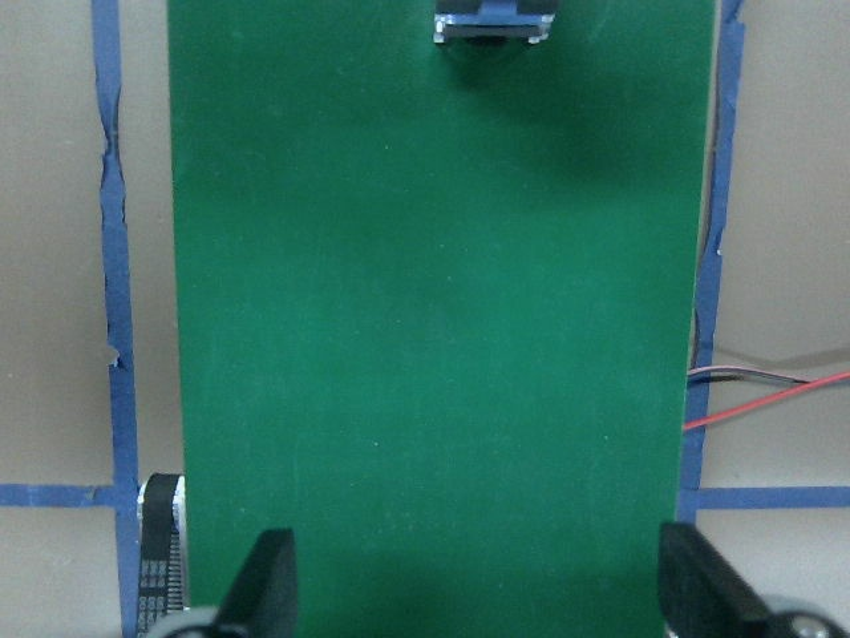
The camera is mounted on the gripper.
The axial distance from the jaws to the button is 14 mm.
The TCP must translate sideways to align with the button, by 5 mm to the right.
